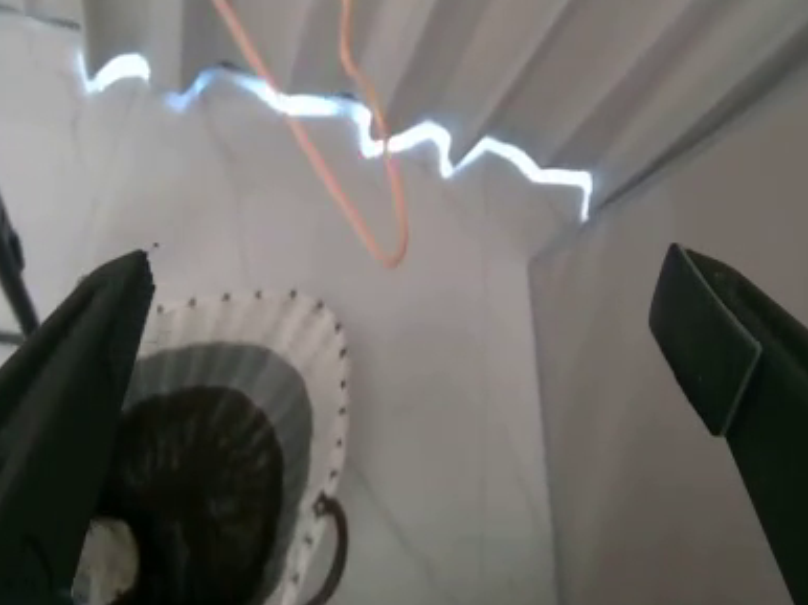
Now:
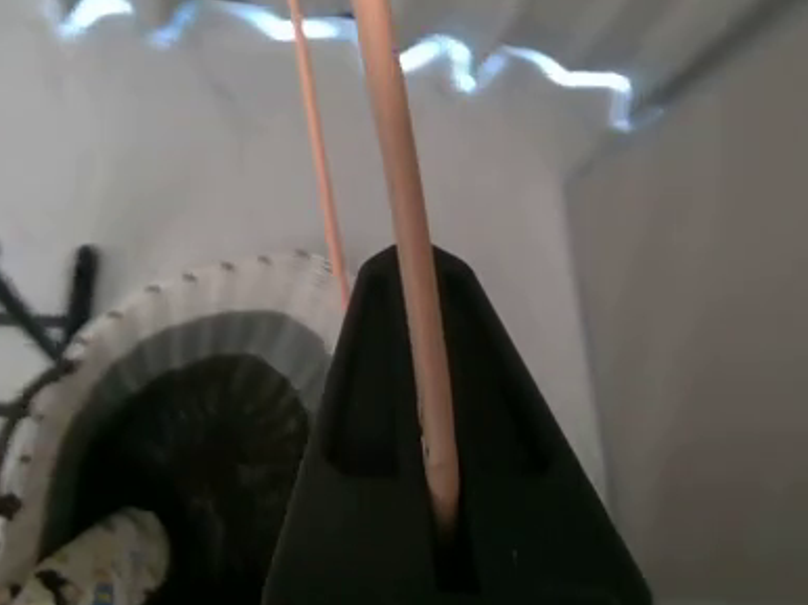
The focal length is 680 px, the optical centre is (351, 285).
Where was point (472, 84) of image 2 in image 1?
[450, 172]
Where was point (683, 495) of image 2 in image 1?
[620, 556]
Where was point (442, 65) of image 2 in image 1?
[429, 149]
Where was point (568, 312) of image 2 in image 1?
[527, 383]
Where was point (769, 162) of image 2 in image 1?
[706, 256]
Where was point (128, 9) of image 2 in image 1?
[148, 73]
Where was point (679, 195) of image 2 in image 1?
[630, 281]
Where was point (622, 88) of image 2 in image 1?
[586, 187]
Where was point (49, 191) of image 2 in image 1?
[59, 226]
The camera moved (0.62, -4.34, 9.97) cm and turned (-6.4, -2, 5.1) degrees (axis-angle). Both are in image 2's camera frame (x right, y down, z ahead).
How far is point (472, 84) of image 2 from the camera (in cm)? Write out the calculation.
Same point in image 1: (450, 172)
Lens distortion: small
With the camera's turn undone = (450, 172) rotated by (6.4, 2, -5.1) degrees = (463, 82)
Disparity in x = 463 - 472 = -9 px, too small to triangulate
Estimated depth ≈ 139.4 cm
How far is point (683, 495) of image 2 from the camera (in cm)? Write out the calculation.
Same point in image 1: (620, 556)
Lens distortion: small
With the camera's turn undone = (620, 556) rotated by (6.4, 2, -5.1) degrees = (657, 450)
Disparity in y = 450 - 495 = -45 px
Pixels from centre = 450 - 285 = 165 px
Depth = (focal length × move down - pixels from centre × move ahead) / disparity = (680 × (-4.34) - 165 × 9.97) / (-45) = (-2951.2 - 1645.05) / (-45) = -4596.25 / (-45) = 102.1 cm
